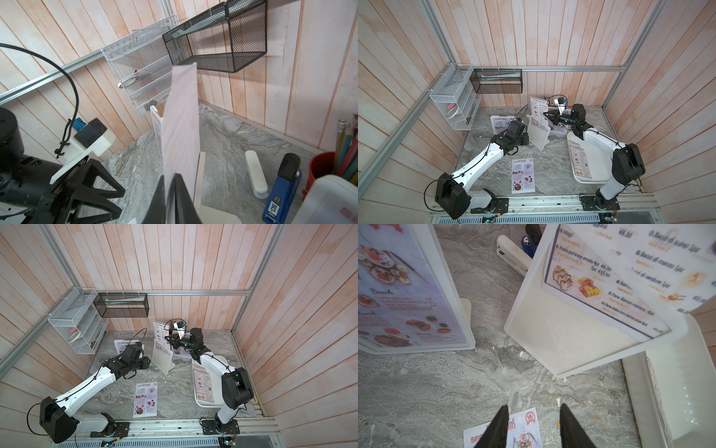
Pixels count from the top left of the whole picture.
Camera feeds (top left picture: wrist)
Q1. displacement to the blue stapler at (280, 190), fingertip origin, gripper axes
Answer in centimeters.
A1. 22.8 right, 17.0 down, 10.4 forward

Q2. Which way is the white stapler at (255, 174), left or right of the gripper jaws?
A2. right

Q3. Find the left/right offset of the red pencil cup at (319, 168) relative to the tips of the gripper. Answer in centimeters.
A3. 27.2 right

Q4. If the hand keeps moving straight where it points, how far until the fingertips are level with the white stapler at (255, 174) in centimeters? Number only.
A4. 15.0

